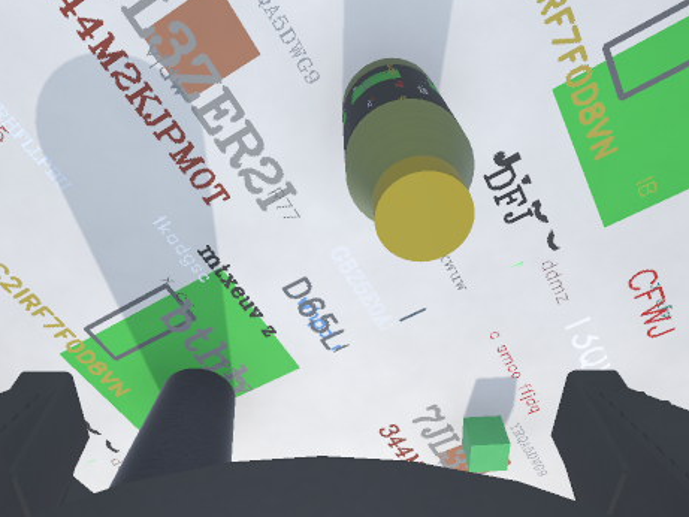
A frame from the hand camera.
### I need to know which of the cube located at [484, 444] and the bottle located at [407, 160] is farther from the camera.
The cube is more distant.

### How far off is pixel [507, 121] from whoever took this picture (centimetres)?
It's about 28.9 centimetres away.

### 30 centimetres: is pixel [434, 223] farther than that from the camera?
no

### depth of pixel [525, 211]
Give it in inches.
Looks like 12.3 inches.

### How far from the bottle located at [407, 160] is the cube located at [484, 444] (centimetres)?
Somewhere around 24.8 centimetres.

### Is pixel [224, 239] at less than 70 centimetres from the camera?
yes

